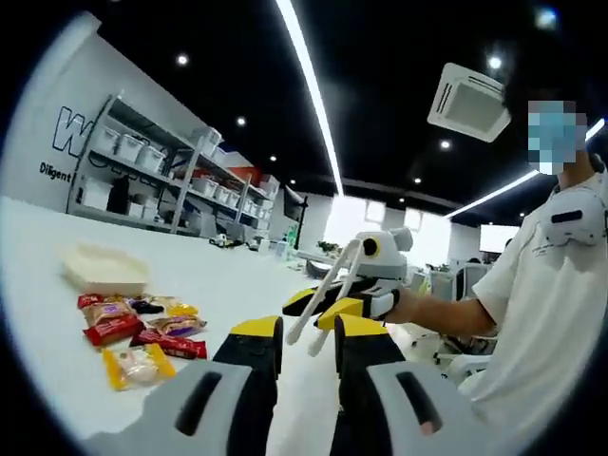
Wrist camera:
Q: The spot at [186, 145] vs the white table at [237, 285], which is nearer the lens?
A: white table at [237, 285]
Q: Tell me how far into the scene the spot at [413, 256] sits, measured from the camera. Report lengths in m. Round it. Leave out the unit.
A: 4.7
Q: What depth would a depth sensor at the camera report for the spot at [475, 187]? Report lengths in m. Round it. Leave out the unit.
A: 3.1
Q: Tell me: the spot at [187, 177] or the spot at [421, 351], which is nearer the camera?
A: spot at [421, 351]
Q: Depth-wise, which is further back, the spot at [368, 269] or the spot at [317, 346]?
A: spot at [368, 269]
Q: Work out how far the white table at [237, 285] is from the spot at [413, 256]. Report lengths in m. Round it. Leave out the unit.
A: 5.1
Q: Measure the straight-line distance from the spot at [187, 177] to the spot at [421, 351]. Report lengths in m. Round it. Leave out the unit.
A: 3.5
